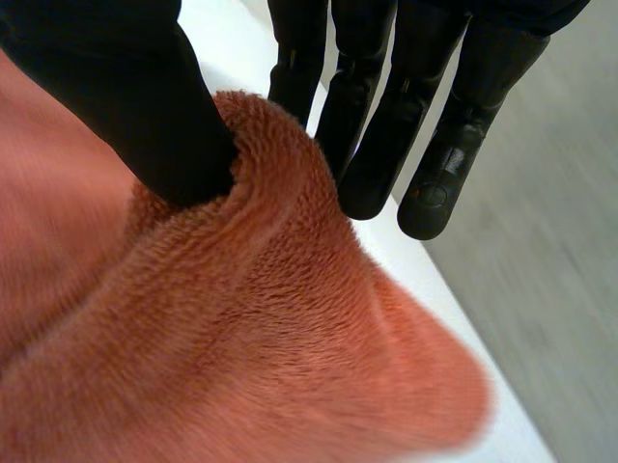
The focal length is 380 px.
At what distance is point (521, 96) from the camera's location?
582 millimetres

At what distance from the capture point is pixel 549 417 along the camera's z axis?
1.687 feet

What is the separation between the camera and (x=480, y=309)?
58.7 centimetres

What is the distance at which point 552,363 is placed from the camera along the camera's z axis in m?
0.519

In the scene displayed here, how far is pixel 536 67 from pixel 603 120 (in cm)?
12.7

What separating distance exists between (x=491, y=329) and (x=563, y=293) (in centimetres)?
11.0

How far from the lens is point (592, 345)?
0.494m

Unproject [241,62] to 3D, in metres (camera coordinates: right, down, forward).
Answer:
(-0.093, -0.242, 0.550)

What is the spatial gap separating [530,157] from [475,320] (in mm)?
261

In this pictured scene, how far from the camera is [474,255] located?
0.601 metres

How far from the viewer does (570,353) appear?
0.508 meters

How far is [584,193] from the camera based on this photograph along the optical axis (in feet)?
1.698

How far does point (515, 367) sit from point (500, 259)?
158 mm

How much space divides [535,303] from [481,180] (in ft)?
0.660

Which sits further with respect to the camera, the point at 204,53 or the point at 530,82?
the point at 530,82

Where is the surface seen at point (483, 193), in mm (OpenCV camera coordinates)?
(282, -56, 603)

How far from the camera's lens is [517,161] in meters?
0.576

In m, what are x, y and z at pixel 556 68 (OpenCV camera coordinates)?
(0.370, -0.237, 0.556)

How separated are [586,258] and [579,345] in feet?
0.382
